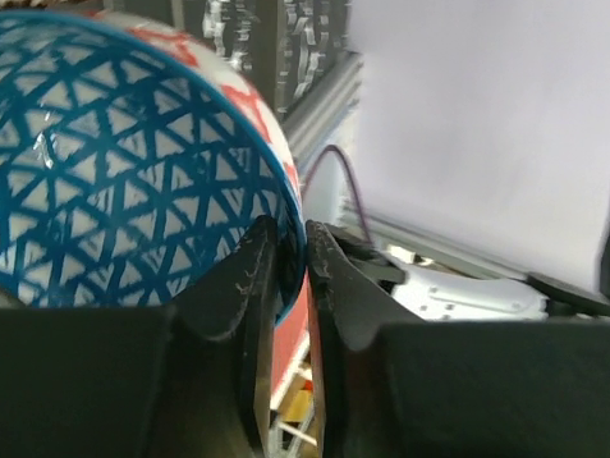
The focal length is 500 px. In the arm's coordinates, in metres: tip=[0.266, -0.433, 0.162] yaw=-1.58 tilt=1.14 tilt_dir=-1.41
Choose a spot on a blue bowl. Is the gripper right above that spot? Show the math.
Blue bowl: pixel (117, 174)
Spot straight below the gripper: (136, 167)
Error right in the image ~ -0.003 m
Error up in the image ~ -0.005 m
Image right, in the arm's axes = (cos(yaw), sin(yaw)) = (cos(-1.58), sin(-1.58)) = (-0.009, -1.000)
Image up, in the arm's axes = (-sin(yaw), cos(yaw)) = (1.000, -0.009)
Move = error right * image right + error up * image up = -0.003 * (-0.009, -1.000) + (-0.005) * (1.000, -0.009) = (-0.005, 0.003) m
Target = tip + move = (0.266, -0.433) + (-0.005, 0.003) = (0.261, -0.430) m
Distance to move = sqrt((-0.005)**2 + 0.003**2) = 0.006 m
Lined up (within 0.02 m)? 0.006 < 0.02, so yes
